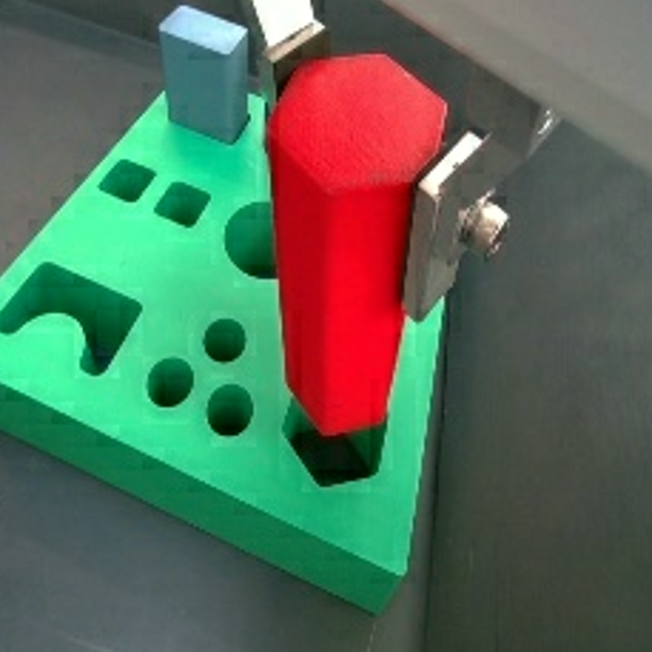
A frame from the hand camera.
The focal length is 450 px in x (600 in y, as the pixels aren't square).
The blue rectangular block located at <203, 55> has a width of 5.3 cm.
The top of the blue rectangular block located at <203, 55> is 9.9 cm above the work surface.
